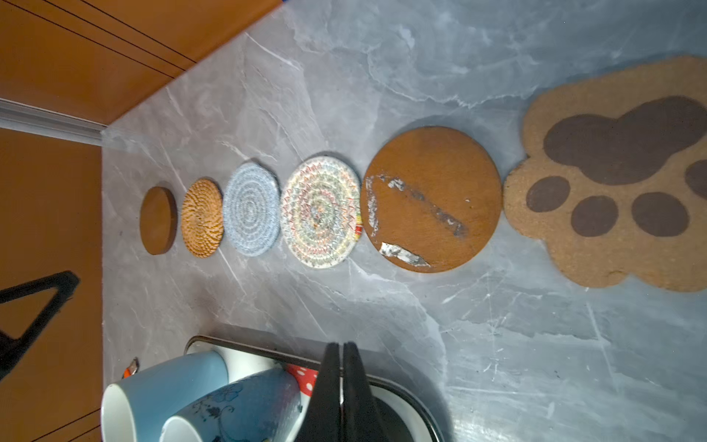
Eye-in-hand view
Query: Can you estimate how wide the scuffed brown wooden disc at (x=431, y=189) actually is (inches)? Tell me briefly.
Result: Somewhere near 4.2 inches.
Query: Tell me how far into the scene the grey-blue crochet round at (x=251, y=197) sits, measured from the camera. (Unit: inches) Answer in a sentence.
Result: I'd estimate 12.0 inches.
Query: For this photo, is the tan paw-print coaster at (x=607, y=189) or the beige crochet round at (x=202, y=215) closer to the camera? Answer in a sentence.
Result: The tan paw-print coaster is closer.
Query: Range to the scuffed brown wooden disc at (x=431, y=189) (inches)? Tell me briefly.
Result: Somewhere near 7.6 inches.
